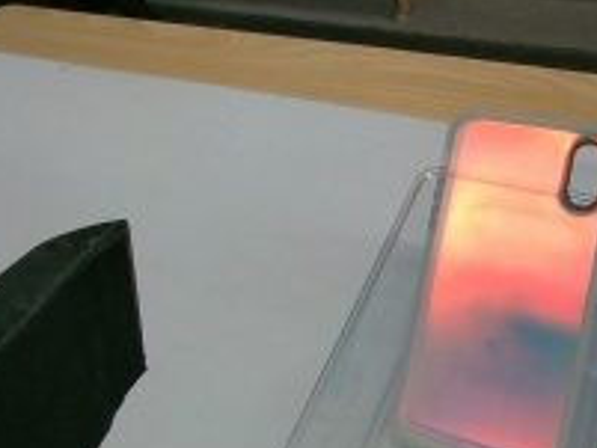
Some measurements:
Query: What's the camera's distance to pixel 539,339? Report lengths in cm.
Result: 25.6
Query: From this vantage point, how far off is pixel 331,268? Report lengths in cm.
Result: 35.6
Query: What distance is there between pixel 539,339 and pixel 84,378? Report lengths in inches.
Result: 8.5
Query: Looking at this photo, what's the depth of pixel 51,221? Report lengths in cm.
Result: 43.3
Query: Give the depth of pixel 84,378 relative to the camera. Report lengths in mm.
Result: 80
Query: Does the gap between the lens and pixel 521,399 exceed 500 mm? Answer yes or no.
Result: No
